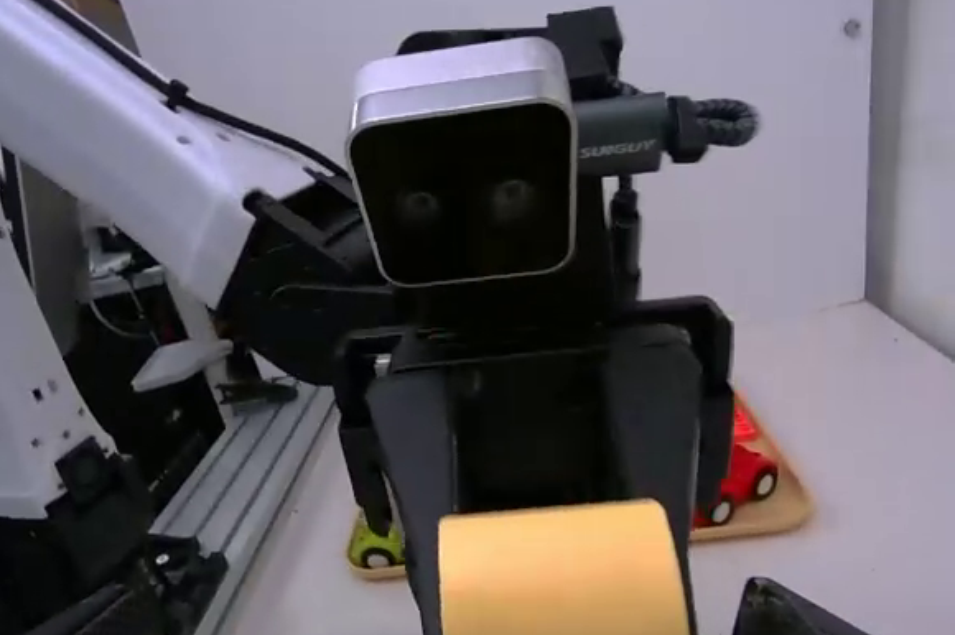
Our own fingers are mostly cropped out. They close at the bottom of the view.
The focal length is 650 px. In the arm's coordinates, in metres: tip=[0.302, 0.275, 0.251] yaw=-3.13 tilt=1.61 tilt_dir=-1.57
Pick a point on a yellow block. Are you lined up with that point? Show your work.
Yellow block: pixel (565, 612)
Where the gripper would land if lowered straight down: (438, 617)
Gap right in the picture ≈ 0.018 m
Gap up in the picture ≈ -0.012 m
Picture right, in the arm's axes = (cos(yaw), sin(yaw)) = (cos(-3.13), sin(-3.13)) = (-1.000, -0.012)
Picture up, in the arm's axes = (-sin(yaw), cos(yaw)) = (0.012, -1.000)
Move = gap right × picture right + gap up × picture up = 0.018 × (-1.000, -0.012) + (-0.012) × (0.012, -1.000) = (-0.018, 0.012) m
New position = tip + move = (0.302, 0.275) + (-0.018, 0.012) = (0.284, 0.287) m
Distance to move = √((-0.018)² + 0.012²) = 0.022 m
Lined up (within 0.02 m)? 0.022 ≥ 0.02, so no
